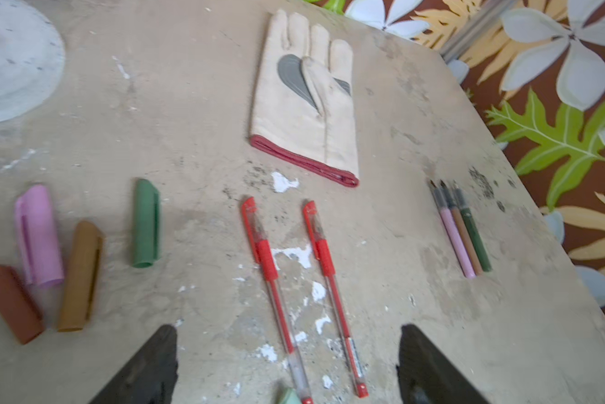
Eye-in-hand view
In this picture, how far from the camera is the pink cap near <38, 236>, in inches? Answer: The pink cap near <38, 236> sits about 6.8 inches away.
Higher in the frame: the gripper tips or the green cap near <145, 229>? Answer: In the frame, the green cap near <145, 229> appears higher than the gripper tips.
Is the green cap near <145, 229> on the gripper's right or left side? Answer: left
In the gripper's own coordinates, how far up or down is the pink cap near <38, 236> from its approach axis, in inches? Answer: For the arm to point straight at the pink cap near <38, 236>, its up/down shift in gripper coordinates is 0.9 inches down.
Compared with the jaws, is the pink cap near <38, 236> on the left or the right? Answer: Left, as far as I can tell.
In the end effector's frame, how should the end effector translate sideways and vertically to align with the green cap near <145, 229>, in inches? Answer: The sideways and vertical offset from the gripper's axis to the green cap near <145, 229> is 3.7 inches left and 1.4 inches down.
